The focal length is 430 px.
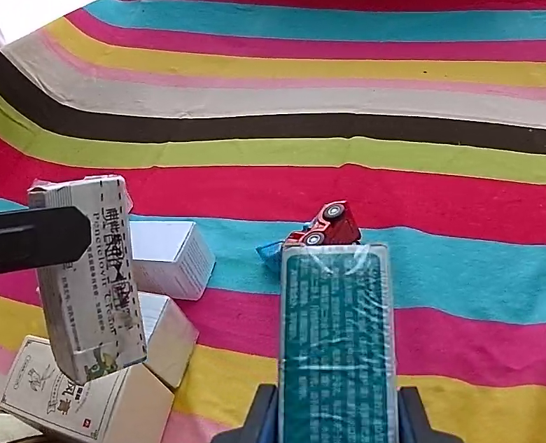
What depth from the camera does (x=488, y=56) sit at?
43.1cm

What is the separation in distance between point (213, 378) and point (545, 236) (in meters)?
0.235

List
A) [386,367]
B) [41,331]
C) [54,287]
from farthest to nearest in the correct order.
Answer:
[41,331], [54,287], [386,367]

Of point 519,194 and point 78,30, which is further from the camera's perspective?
point 78,30

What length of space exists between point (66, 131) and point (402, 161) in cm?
40.3

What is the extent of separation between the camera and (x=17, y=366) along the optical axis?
0.717 ft

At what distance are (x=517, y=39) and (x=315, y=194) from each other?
1.115 ft

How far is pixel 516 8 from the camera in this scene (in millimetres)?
445

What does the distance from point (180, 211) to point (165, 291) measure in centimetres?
9.4

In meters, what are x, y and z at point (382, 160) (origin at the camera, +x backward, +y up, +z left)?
(-0.342, 0.051, -0.088)

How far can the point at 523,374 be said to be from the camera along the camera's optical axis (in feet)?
0.613

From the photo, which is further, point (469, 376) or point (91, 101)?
point (91, 101)

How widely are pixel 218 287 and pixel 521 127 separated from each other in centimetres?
29.6

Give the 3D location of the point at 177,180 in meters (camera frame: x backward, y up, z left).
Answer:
(-0.396, 0.040, 0.089)

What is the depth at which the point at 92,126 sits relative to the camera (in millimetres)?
496

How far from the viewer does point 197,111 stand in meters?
0.484

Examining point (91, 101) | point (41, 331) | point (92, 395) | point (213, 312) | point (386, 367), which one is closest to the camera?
point (386, 367)

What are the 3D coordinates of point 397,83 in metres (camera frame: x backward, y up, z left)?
(-0.438, 0.153, -0.129)

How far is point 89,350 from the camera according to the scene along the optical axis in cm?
14.3

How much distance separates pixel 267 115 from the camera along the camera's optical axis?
44.1 centimetres

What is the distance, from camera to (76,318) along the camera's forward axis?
0.459ft

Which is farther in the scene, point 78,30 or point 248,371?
point 78,30

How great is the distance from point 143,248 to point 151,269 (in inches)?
0.61
